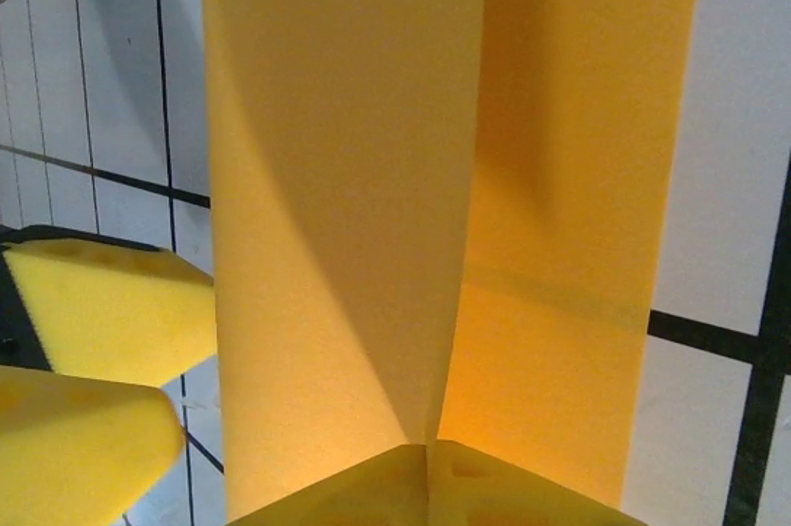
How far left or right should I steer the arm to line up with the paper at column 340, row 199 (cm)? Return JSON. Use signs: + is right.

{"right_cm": -1.5}

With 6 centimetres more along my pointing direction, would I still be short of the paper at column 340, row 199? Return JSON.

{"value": false}

